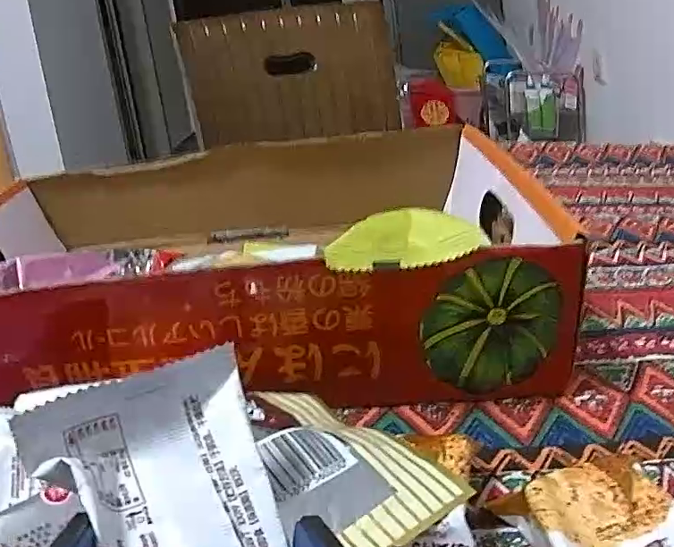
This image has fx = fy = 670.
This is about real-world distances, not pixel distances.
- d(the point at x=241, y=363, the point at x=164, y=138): 4.25 metres
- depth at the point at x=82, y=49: 3.00 metres
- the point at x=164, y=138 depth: 4.26 metres
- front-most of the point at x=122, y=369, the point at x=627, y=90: the point at x=122, y=369
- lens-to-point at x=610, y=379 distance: 0.28 metres
